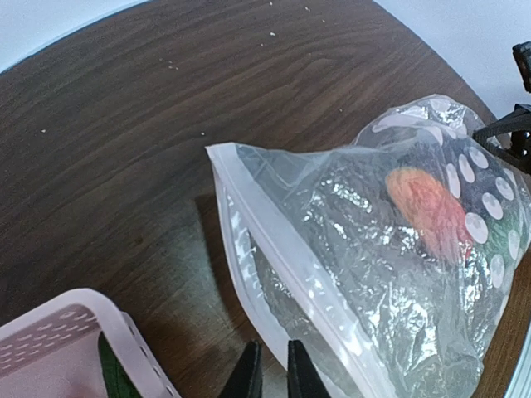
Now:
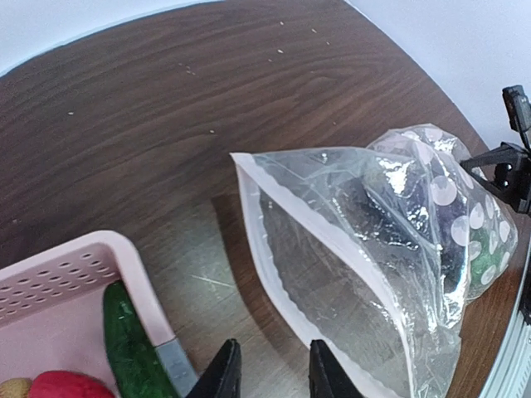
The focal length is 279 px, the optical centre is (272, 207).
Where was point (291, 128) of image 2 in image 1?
[293, 121]
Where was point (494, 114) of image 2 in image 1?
[503, 86]
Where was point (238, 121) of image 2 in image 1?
[232, 118]
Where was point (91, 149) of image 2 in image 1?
[68, 170]
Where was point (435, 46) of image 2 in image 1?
[436, 18]
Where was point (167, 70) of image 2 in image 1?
[146, 67]
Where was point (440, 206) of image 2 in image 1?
moved
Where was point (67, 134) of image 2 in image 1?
[41, 156]
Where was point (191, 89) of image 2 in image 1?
[175, 86]
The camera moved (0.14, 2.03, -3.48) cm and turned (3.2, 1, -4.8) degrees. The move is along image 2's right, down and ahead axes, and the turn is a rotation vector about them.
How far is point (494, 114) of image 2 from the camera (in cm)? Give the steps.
Match in image 1: (503, 86)
Lens distortion: too large to triangulate
Estimated depth ≈ 45.1 cm
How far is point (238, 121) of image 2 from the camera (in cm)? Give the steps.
Match in image 1: (232, 118)
Lens distortion: small
With the camera's turn undone = (232, 118) rotated by (-3.2, -1, 4.8) degrees = (235, 132)
Parallax in y = 132 − 121 = 11 px
Pixels from centre = 132 − 207 = -75 px
Depth = (focal length × move down − pixels from centre × move ahead) ÷ parallax = (279 × 2.03 − (-75) × (-3.48)) ÷ 11 = (566.37 − 261) ÷ 11 = 305.37 ÷ 11 = 27.8 cm
